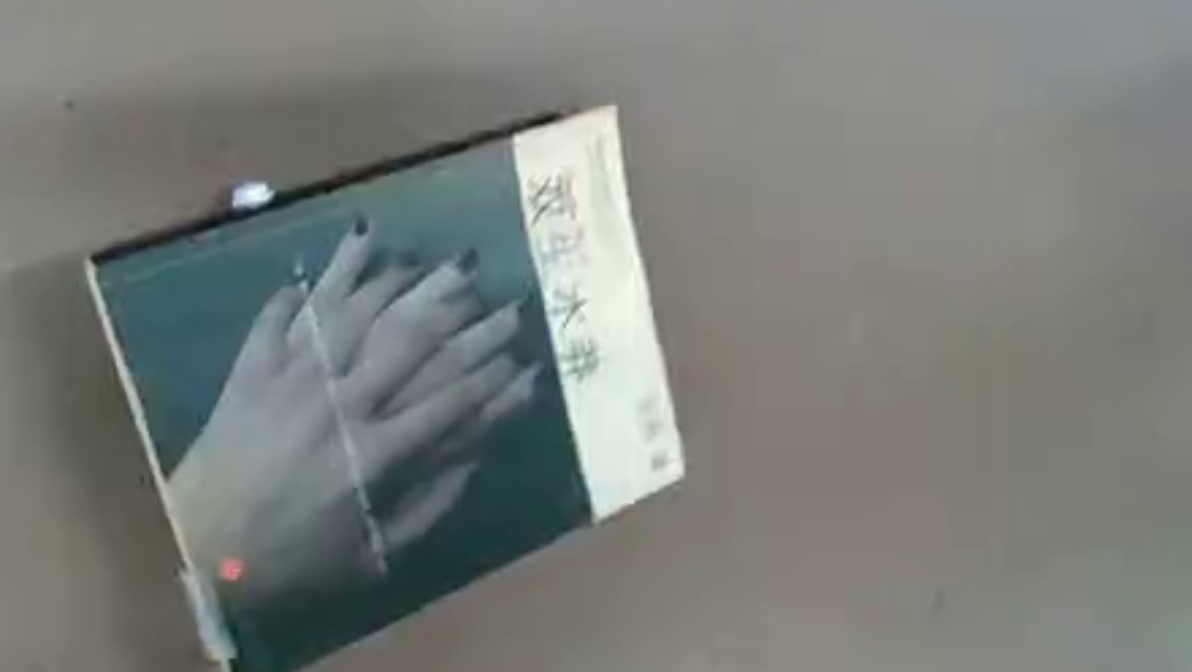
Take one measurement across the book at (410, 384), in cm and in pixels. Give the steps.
True size ≈ 16.5 cm
Opposite edges: (346, 177), (471, 580)
Size in pixels = √((471 - 346)² + (580 - 177)²) = 422 px
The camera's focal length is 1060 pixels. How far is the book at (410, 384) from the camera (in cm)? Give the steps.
Distance from the camera = focal length × true size / size in pixels = 1060 × 16.5 / 422 = 41.4 cm
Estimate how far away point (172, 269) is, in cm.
33.6
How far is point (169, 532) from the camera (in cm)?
39.0
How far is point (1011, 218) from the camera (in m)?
0.550
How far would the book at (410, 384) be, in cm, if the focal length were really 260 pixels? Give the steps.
Distance from the camera = focal length × true size / size in pixels = 260 × 16.5 / 422 = 10.2 cm
